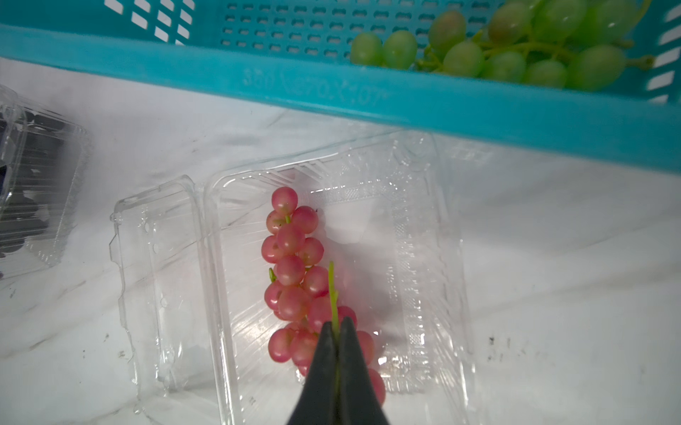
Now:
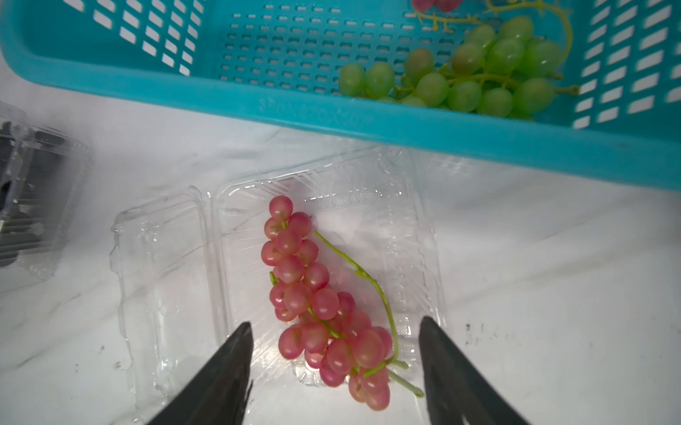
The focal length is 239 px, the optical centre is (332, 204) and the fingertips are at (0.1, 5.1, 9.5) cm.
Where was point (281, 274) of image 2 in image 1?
[280, 275]
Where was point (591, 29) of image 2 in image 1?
out of view
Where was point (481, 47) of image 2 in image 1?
[527, 8]
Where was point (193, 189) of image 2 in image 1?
[186, 179]
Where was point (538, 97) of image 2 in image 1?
[603, 69]
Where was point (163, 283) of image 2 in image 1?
[163, 275]
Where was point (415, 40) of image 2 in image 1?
[442, 4]
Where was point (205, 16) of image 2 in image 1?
out of view
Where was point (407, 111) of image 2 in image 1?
[429, 81]
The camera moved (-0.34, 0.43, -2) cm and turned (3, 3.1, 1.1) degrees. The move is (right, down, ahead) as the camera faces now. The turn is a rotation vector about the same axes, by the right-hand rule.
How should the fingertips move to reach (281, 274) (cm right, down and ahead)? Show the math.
Same point in image 1: (280, 275)
Lens distortion: small
Without the rotation = (280, 275) rotated by (-3, -3.1, -1.1) degrees = (267, 291)
Parallax in y = 291 - 274 = 17 px
Pixels from centre = 291 - 204 = 87 px
Depth = (focal length · move down - pixels from centre · move ahead) / parallax = (239 · 0.43 - 87 · (-2)) / 17 = (102.77 - (-174)) / 17 = 276.77 / 17 = 16.3 cm
Right of the camera ≈ -3.5 cm
Down from the camera ≈ 4.4 cm
Offset = (right, down, depth) - fingertips = (-3.5, 4.4, 16.3) - (0.1, 5.1, 9.5) = (-3.6, -0.7, 6.8) cm
Between the fingers? no
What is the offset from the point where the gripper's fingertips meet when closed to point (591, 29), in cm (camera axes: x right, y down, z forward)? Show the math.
Same point in image 1: out of view, so can't triangulate
Depth by eye ≈ 15.6 cm
Right of the camera ≈ 17.0 cm
Down from the camera ≈ -10.7 cm
Offset = (right, down, depth) - fingertips = (17.0, -10.7, 15.6) - (0.1, 5.1, 9.5) = (16.9, -15.8, 6.1) cm
Between the fingers? no
